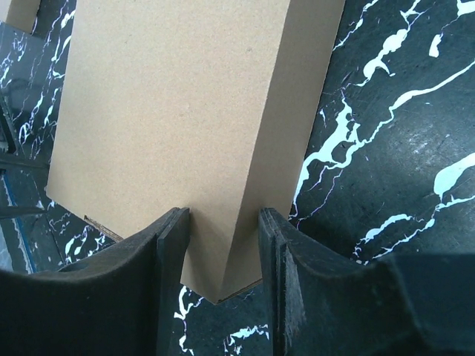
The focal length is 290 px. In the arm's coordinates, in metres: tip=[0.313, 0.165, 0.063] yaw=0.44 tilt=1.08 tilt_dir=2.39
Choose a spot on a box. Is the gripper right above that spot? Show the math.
Box: pixel (190, 98)
Going straight down, the gripper lands at: (222, 213)
Gap right in the picture ≈ -0.011 m
Gap up in the picture ≈ 0.059 m
Picture right, in the arm's axes = (cos(yaw), sin(yaw)) = (cos(0.44), sin(0.44)) = (0.905, 0.426)
Picture up, in the arm's axes = (-sin(yaw), cos(yaw)) = (-0.426, 0.905)
Move = gap right × picture right + gap up × picture up = -0.011 × (0.905, 0.426) + 0.059 × (-0.426, 0.905) = (-0.035, 0.049) m
New position = tip + move = (0.313, 0.165) + (-0.035, 0.049) = (0.278, 0.214) m
Length of the move = √((-0.035)² + 0.049²) = 0.060 m
Lined up (within 0.02 m)? 0.060 ≥ 0.02, so no
